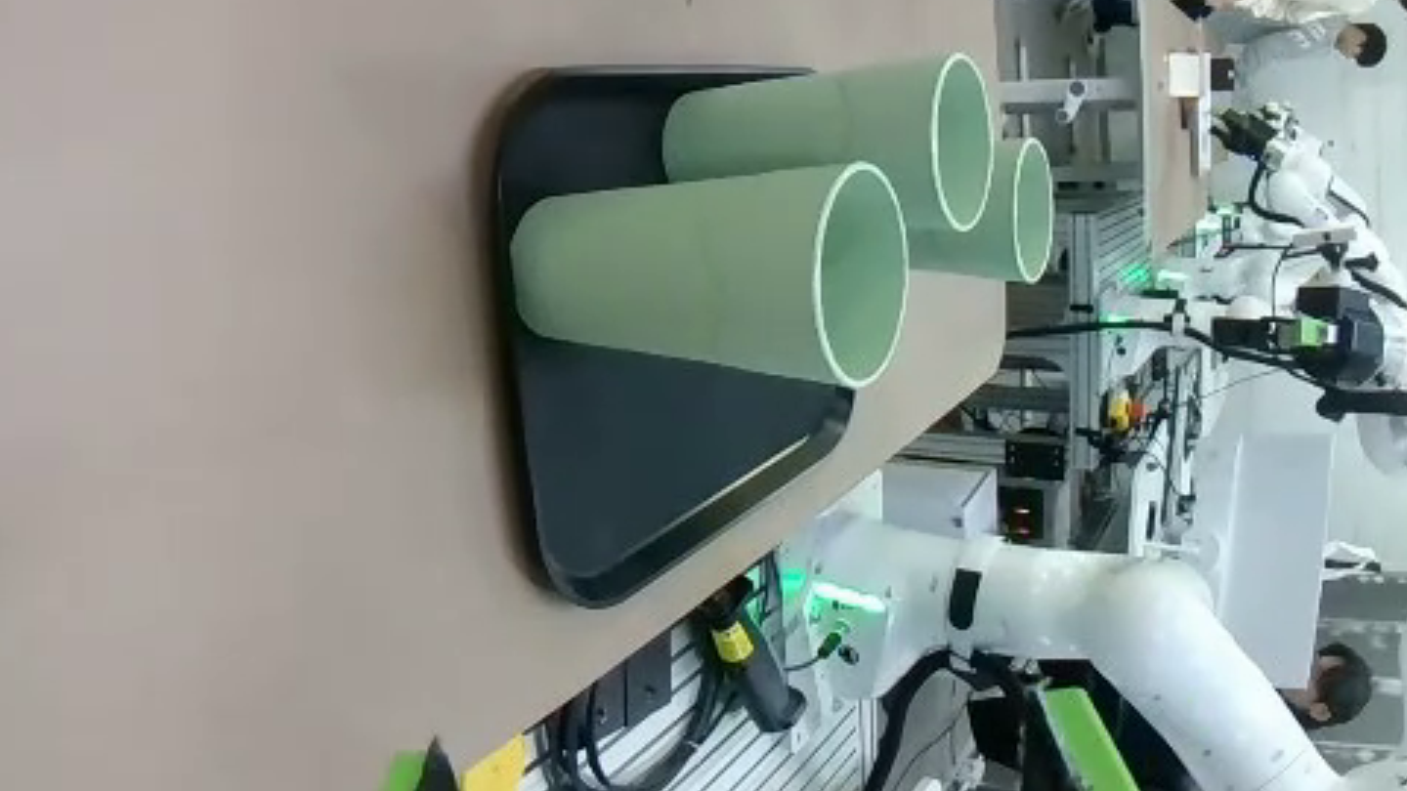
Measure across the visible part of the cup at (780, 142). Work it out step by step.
Physical span ~ 17.1 cm
Opposite edges: (663, 142), (992, 142)
Span in the image = 992 - 663 = 329 px
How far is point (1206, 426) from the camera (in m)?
3.355
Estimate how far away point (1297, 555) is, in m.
2.331
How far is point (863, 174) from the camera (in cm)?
41.5
